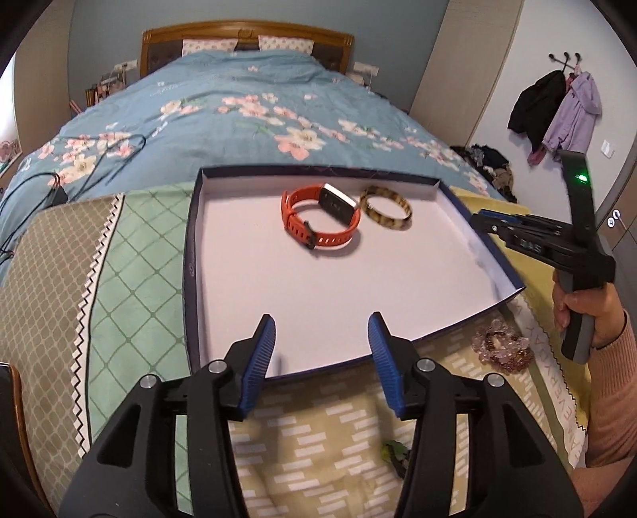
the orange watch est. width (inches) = 2.7
